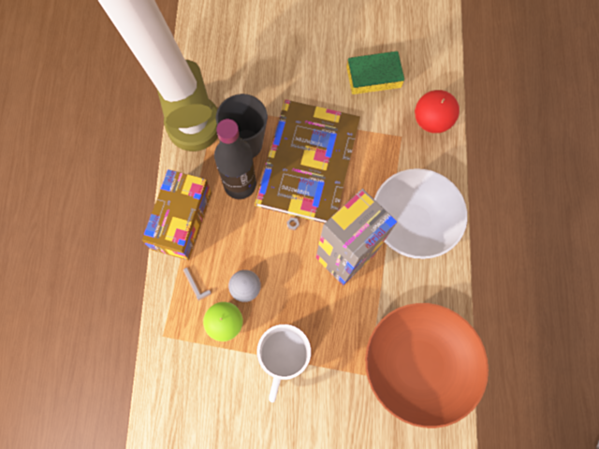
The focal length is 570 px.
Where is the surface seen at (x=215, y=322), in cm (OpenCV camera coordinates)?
(-13.4, 15.6, 90.3)

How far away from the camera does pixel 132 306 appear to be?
1.85m

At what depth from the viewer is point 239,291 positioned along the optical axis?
0.93 metres

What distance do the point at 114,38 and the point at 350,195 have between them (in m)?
1.49

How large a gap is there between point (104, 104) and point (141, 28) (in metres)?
1.44

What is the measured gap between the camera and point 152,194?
195.3cm

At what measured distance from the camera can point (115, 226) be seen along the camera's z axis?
191.8 cm

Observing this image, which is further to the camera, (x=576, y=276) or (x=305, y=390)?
(x=576, y=276)

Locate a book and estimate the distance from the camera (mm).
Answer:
(308, 162), 1024 mm

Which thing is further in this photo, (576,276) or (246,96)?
(576,276)

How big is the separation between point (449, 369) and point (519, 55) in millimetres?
1563

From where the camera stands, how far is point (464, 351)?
0.94 metres

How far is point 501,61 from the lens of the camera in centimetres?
212.0

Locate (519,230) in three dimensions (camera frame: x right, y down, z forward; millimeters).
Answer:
(735, 20, 1948)

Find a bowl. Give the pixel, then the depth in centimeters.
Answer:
(426, 365), 94.6 centimeters

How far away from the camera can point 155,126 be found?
2.02 meters

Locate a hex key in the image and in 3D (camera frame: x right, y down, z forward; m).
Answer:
[195, 286], at (-0.179, 0.106, 0.967)

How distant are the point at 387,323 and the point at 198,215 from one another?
361 mm

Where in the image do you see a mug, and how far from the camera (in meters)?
[283, 354], 0.945 meters

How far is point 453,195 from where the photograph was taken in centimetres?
98.7

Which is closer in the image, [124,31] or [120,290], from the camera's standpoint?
[124,31]
